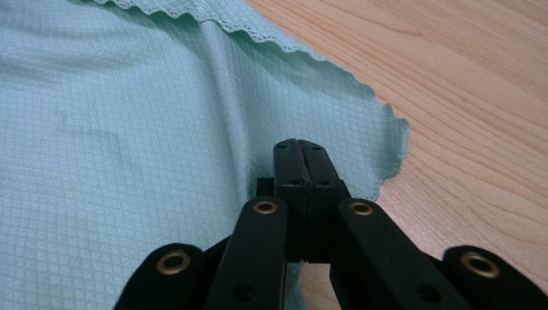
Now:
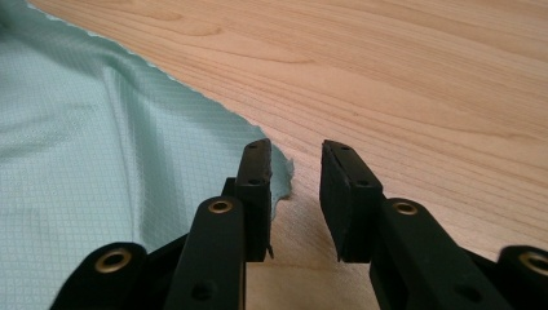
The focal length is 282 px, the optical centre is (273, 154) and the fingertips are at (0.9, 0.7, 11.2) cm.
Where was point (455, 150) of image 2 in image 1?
out of view
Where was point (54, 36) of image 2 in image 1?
out of view
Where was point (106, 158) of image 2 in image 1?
[194, 92]
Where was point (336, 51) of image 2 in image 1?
[446, 29]
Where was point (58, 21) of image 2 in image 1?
out of view
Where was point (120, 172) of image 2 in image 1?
[211, 111]
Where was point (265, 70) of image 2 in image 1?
[371, 33]
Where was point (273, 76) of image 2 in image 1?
[379, 42]
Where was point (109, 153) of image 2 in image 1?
[197, 87]
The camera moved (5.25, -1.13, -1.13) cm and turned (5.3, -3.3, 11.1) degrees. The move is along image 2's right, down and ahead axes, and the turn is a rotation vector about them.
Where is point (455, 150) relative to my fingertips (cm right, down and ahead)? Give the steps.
Same point in image 1: out of view, so can't triangulate
Depth by eye: about 13.0 cm
Right of the camera = (x - centre x) * depth / focal length = (455 - 273) * 13.0 / 282 = 8.4 cm
Down from the camera = (y - centre y) * depth / focal length = (150 - 154) * 13.0 / 282 = -0.2 cm
Offset = (right, down, depth) - fingertips = (8.4, -0.2, 13.0) - (0.9, 0.7, 11.2) = (7.5, -0.9, 1.8) cm
Would the fingertips close on that exact spot? no
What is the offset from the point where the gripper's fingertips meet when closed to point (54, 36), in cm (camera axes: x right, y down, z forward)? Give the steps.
Same point in image 1: out of view, so can't triangulate
Depth by eye: about 17.7 cm
Right of the camera: about -13.9 cm
Down from the camera: about -7.5 cm
Offset = (right, down, depth) - fingertips = (-13.9, -7.5, 17.7) - (0.9, 0.7, 11.2) = (-14.8, -8.2, 6.5) cm
Would the fingertips close on that exact spot? no
